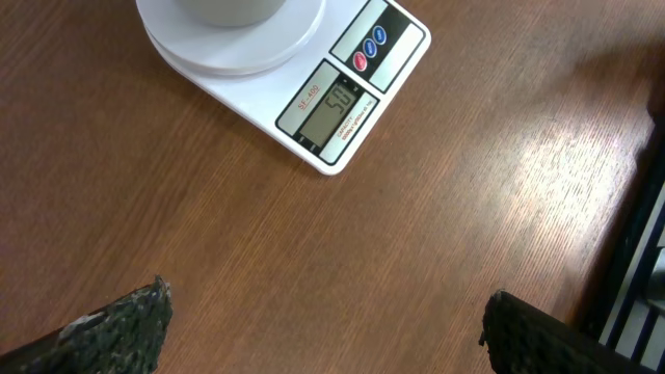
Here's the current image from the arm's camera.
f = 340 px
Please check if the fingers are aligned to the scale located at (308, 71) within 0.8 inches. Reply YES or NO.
NO

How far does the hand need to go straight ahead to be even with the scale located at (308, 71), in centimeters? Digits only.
20.6

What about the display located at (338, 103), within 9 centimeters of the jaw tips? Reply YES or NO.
NO

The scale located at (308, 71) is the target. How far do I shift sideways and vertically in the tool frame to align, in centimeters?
1.9 left; 3.8 up

